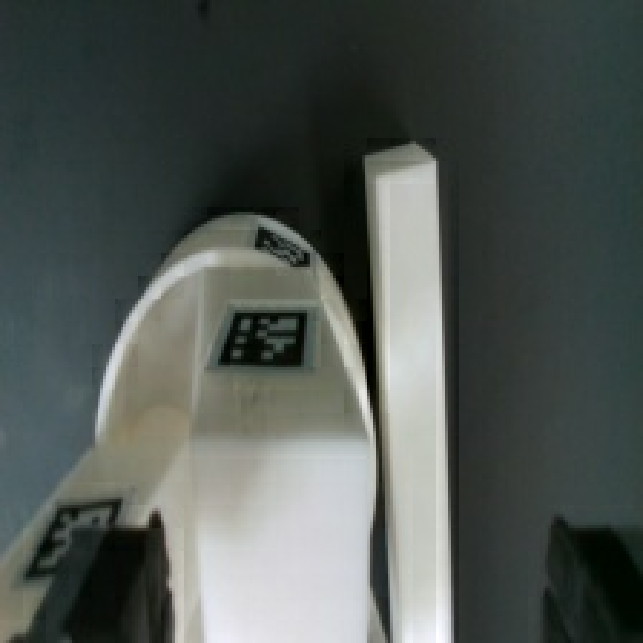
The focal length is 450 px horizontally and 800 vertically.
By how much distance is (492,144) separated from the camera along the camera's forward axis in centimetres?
17.8

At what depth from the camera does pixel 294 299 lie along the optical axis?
0.417ft

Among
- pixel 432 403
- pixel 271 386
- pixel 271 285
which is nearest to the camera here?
pixel 271 386

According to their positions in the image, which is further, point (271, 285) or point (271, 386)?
point (271, 285)

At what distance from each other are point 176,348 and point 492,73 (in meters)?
0.135

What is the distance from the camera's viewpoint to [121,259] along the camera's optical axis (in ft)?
0.582

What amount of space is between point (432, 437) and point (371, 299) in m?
0.041

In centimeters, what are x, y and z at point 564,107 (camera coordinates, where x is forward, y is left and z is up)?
(17.7, -9.2, 4.6)

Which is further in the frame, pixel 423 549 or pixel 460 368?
pixel 460 368

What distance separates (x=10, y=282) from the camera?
17.6 centimetres

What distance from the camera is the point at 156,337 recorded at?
0.561 ft

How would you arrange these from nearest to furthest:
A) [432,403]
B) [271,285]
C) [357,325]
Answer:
[271,285], [432,403], [357,325]

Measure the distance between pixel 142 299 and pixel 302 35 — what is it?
78mm

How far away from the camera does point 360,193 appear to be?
17.8 centimetres

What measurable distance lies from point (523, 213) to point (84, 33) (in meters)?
0.171

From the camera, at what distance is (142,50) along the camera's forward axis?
0.540 feet

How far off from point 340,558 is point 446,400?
0.117 meters

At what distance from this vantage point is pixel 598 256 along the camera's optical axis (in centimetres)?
18.8

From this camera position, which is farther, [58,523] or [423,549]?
[423,549]

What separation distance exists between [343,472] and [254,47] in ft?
0.366

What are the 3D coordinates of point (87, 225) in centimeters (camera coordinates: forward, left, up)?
(17.4, 9.1, 2.0)

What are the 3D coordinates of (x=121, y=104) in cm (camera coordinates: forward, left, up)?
(16.7, 7.5, 4.4)

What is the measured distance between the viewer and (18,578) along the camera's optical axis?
12.1 cm
